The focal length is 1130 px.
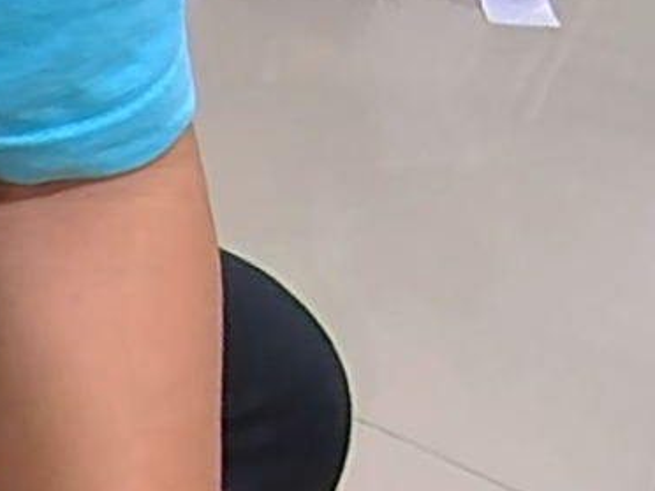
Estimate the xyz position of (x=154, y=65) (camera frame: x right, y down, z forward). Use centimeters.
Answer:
(-5.2, -5.4, 33.4)

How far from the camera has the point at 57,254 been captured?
0.34m

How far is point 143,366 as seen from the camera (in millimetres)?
335

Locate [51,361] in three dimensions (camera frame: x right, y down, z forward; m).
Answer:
(-0.081, 0.034, 0.329)

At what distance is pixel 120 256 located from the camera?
0.34 m

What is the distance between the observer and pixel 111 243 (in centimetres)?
33.7

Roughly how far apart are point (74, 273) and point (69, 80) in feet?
0.19

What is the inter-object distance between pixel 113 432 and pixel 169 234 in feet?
0.20

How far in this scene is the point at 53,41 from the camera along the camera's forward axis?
30.4 centimetres

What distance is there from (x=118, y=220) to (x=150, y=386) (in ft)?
0.17

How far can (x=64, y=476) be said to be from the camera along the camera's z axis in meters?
0.33

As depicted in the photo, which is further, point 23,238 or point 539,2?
point 539,2

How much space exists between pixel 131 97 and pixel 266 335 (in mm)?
170

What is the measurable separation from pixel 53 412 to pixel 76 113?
8.8cm

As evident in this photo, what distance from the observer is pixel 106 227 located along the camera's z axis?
13.32 inches

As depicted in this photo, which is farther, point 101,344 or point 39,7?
point 101,344

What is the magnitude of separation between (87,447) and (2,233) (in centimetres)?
7.2

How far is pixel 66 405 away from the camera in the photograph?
1.077ft

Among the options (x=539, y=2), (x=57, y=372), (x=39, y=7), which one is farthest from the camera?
(x=539, y=2)

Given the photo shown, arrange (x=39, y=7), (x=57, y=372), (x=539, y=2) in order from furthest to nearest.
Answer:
(x=539, y=2)
(x=57, y=372)
(x=39, y=7)

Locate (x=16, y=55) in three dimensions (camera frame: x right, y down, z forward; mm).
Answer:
(-85, -52, 303)

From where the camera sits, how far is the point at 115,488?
0.33m
